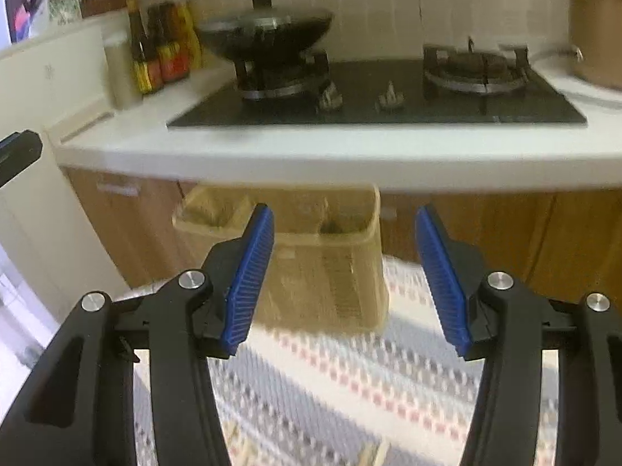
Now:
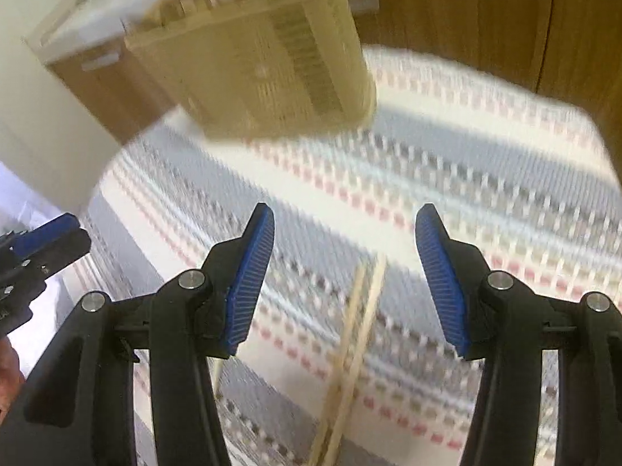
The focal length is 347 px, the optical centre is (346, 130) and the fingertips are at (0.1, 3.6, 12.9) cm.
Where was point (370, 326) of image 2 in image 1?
out of view
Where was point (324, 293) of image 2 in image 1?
[332, 462]
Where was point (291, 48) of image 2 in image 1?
[330, 274]
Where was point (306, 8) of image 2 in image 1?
[353, 251]
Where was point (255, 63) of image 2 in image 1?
[294, 275]
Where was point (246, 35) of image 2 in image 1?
[293, 256]
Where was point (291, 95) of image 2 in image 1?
[319, 304]
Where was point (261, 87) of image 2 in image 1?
[295, 294]
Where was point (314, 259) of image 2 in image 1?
[325, 436]
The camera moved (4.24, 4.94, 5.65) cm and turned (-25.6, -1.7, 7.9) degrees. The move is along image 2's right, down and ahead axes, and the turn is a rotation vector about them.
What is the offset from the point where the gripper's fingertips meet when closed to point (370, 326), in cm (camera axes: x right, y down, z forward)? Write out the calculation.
Same point in image 1: out of view, so can't triangulate
Estimated depth ≈ 20.4 cm
Right of the camera ≈ 1.6 cm
Down from the camera ≈ 13.0 cm
From the fingertips = (right, down, depth) − fingertips = (1.6, 13.0, 20.4) − (0.1, 3.6, 12.9) = (1.5, 9.4, 7.5) cm
Is that point where the fingertips would close? no
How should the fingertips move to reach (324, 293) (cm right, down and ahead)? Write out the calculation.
Same point in image 1: (332, 462)
Lens distortion: too large to triangulate
Estimated depth ≈ 22.7 cm
Right of the camera ≈ -1.6 cm
Down from the camera ≈ 11.6 cm
From the fingertips = (right, down, depth) − fingertips = (-1.6, 11.6, 22.7) − (0.1, 3.6, 12.9) = (-1.7, 8.0, 9.8) cm
Is that point where the fingertips would close? no
